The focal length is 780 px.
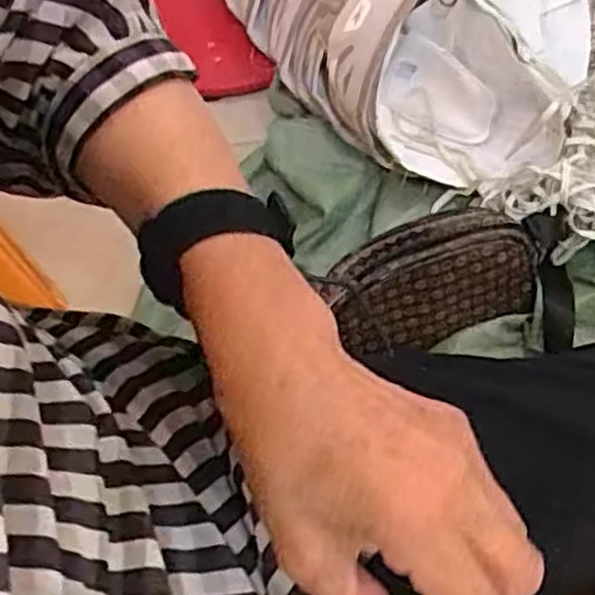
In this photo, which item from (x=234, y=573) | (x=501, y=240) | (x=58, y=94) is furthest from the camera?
(x=501, y=240)

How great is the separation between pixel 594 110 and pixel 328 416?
0.790m

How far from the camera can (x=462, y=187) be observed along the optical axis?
860mm

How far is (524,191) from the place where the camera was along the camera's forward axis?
0.830 metres

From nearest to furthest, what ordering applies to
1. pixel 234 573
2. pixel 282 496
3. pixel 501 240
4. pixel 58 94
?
pixel 282 496 < pixel 234 573 < pixel 58 94 < pixel 501 240

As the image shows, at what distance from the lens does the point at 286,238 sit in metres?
0.336

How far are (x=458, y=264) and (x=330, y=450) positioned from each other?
0.480 meters

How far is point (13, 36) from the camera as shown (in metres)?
0.316

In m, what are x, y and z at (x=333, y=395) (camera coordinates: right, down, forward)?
(0.014, 0.034, 0.282)

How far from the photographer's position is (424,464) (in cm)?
26.6

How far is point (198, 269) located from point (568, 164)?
0.627m

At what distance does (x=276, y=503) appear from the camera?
27.7 centimetres

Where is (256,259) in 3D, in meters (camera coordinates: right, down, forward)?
(-0.015, -0.016, 0.313)

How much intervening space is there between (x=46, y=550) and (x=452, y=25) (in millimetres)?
769

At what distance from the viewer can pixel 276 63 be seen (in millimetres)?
1016

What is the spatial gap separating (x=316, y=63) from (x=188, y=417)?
2.228 feet

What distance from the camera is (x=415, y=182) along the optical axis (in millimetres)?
913

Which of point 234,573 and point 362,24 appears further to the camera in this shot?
point 362,24

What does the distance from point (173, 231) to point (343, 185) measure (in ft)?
2.051

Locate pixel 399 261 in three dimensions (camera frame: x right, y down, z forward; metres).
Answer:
(0.097, -0.035, 0.724)

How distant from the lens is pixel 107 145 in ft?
1.059

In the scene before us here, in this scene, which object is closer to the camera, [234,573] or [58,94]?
[234,573]

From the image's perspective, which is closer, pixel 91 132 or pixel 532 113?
pixel 91 132
